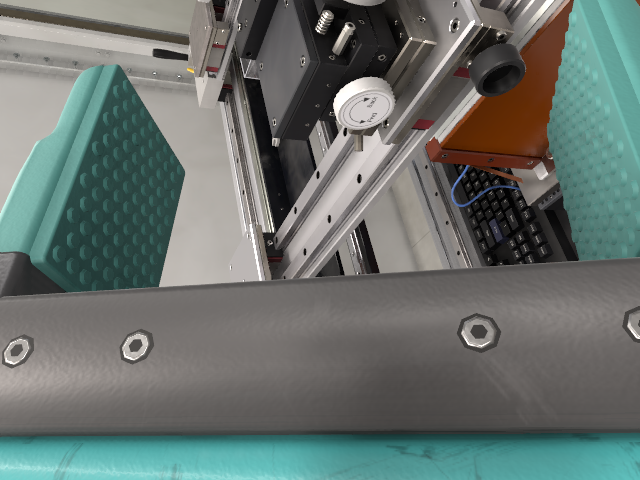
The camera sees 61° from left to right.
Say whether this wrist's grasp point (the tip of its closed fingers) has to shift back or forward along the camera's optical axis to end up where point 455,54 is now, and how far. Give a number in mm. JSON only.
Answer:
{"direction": "forward", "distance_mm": 159}

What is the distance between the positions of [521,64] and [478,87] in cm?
2.3

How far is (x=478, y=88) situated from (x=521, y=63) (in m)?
0.024

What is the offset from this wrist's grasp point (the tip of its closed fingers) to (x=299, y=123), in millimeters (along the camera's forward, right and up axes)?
(202, -18, 38)

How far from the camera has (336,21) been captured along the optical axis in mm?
310

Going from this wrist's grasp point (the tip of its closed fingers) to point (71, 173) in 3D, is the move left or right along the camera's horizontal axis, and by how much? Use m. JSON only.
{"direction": "left", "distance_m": 0.053}

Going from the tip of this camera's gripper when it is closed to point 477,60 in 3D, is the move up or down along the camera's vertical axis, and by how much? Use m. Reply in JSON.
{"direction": "up", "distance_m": 0.061}

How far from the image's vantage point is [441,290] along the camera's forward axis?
66 mm

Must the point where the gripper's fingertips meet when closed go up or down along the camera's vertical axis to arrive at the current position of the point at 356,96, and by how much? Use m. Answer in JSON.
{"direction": "up", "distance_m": 0.044}

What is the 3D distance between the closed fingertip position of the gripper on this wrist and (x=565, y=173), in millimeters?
52

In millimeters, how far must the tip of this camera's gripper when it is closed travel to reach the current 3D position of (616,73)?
58

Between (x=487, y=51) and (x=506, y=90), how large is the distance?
0.027 m

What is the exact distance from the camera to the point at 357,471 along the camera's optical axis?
5.6cm

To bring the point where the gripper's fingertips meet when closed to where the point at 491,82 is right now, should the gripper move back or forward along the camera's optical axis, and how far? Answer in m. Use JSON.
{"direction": "forward", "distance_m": 0.170}

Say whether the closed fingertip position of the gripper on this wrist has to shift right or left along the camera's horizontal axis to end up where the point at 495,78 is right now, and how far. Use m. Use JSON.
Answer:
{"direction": "right", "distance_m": 0.091}

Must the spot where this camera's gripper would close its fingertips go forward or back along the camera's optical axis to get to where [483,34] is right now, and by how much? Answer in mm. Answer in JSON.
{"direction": "forward", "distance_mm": 152}

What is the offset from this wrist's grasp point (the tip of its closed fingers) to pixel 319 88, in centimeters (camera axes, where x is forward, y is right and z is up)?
(17.9, -0.6, 5.3)

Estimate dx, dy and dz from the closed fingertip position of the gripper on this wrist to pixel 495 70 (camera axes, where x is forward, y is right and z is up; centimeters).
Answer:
(16.2, 8.9, 5.8)

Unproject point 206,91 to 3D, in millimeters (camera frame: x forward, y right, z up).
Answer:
(884, -186, 243)

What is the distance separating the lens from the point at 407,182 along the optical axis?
245.5cm
